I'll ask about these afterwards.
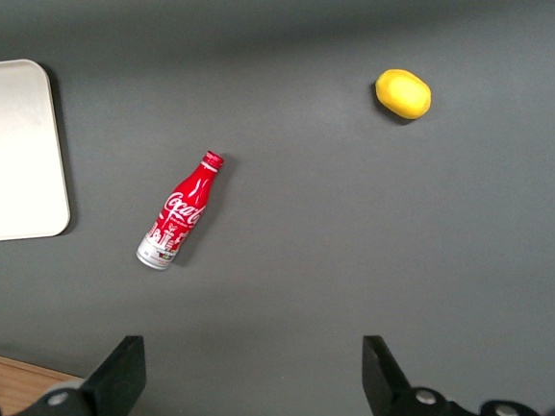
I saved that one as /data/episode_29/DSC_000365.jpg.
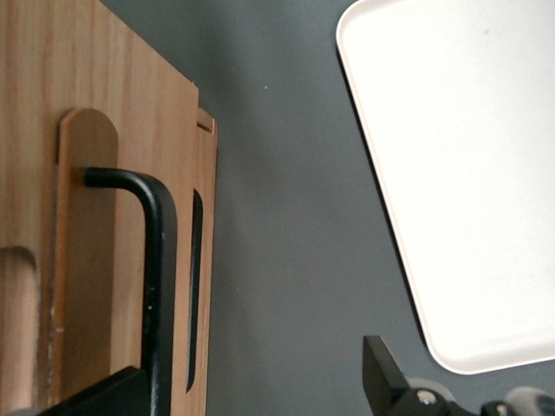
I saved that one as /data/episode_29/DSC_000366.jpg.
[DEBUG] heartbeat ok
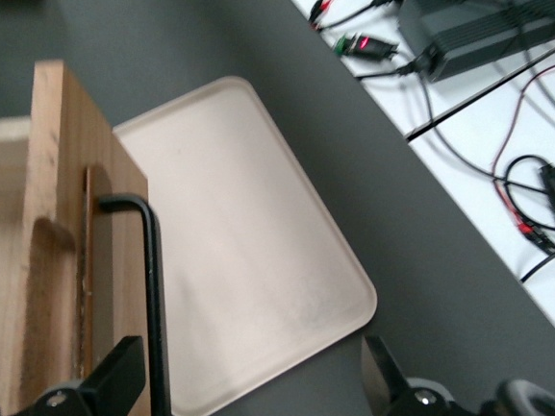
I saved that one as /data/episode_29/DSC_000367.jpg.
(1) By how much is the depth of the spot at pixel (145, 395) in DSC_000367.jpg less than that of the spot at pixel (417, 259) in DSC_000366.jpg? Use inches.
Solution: 7.4 inches
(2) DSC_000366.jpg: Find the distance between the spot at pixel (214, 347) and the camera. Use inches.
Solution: Approximately 16.3 inches
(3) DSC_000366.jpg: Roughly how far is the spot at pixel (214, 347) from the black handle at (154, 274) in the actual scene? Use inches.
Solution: Approximately 11.5 inches
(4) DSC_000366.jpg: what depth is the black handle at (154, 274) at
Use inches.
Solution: Approximately 6.1 inches
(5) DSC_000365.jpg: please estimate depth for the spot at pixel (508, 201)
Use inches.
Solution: Approximately 22.1 inches
